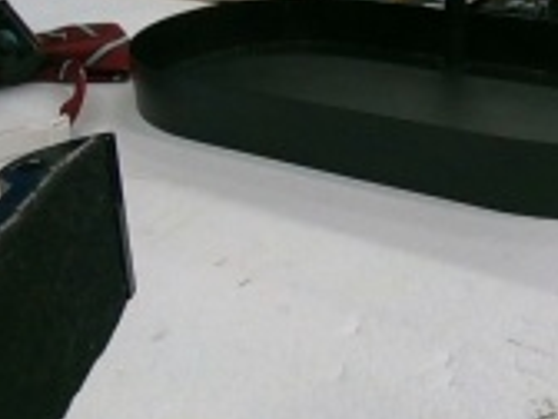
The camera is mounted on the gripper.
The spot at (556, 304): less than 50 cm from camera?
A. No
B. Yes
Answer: B
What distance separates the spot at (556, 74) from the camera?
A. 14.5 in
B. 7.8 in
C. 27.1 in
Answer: A
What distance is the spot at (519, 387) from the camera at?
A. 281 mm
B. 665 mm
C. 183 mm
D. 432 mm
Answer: C
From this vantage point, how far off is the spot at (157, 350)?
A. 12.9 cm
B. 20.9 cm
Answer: B
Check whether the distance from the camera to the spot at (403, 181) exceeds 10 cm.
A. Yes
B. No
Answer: A
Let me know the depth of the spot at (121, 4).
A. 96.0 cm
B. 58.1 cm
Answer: B
